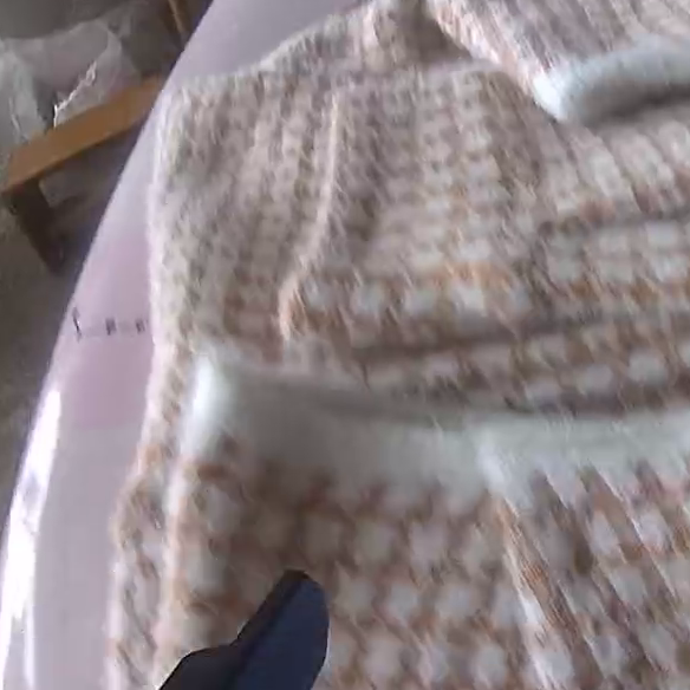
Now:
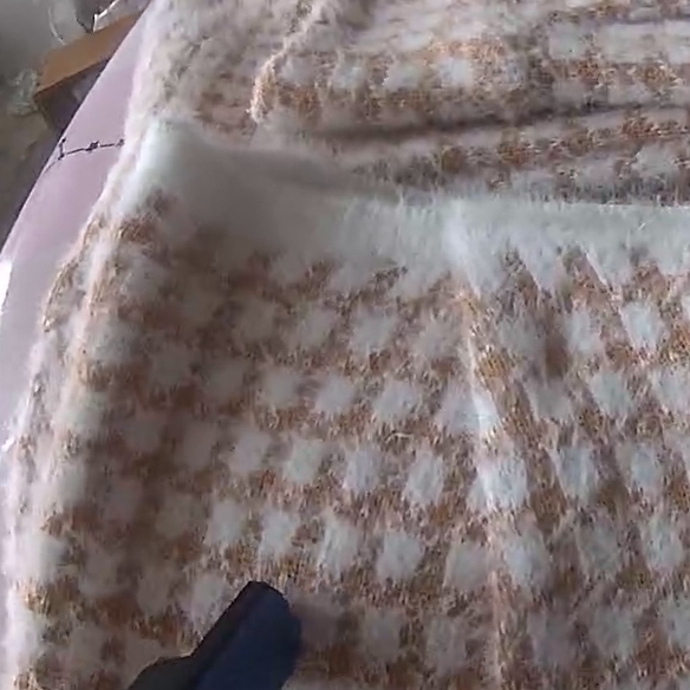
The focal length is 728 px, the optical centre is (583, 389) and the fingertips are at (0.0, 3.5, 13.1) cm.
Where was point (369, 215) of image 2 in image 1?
[411, 443]
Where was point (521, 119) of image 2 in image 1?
[527, 334]
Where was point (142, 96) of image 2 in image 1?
[165, 298]
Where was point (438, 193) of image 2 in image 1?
[468, 418]
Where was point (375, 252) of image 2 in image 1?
[420, 475]
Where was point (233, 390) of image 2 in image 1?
[315, 601]
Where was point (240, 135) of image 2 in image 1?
[272, 350]
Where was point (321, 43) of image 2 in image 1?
[337, 260]
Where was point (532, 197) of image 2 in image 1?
[547, 418]
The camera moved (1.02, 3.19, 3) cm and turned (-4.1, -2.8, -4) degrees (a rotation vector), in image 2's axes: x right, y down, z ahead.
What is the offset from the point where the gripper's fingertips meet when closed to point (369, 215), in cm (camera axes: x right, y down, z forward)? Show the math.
Match in image 1: (411, 443)
Lens distortion: large, but it mostly cancels out here
With the camera's turn undone = (411, 443) rotated by (4.1, 2.8, 4) degrees = (447, 380)
Parallax in y = 380 - 215 = 165 px
Pixels from centre = 380 - 389 = -9 px
Depth = (focal length * move down - pixels from centre * move ahead) / parallax = (728 * 3.19 - (-9) * 3) / 165 = (2322.32 - (-27)) / 165 = 2349.32 / 165 = 14.2 cm
Right of the camera ≈ -4.4 cm
Down from the camera ≈ -3.6 cm
Offset = (right, down, depth) - fingertips = (-4.4, -3.6, 14.2) - (0.0, 3.5, 13.1) = (-4.4, -7.1, 1.1) cm
If I closed now, would that point be between the fingertips? no
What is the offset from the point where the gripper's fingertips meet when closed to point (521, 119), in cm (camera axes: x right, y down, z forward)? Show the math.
Match in image 1: (527, 334)
Lens distortion: too large to triangulate
Estimated depth ≈ 15.5 cm
Right of the camera ≈ -1.4 cm
Down from the camera ≈ -6.0 cm
Offset = (right, down, depth) - fingertips = (-1.4, -6.0, 15.5) - (0.0, 3.5, 13.1) = (-1.4, -9.5, 2.4) cm
If I closed now, would that point be between the fingertips? no
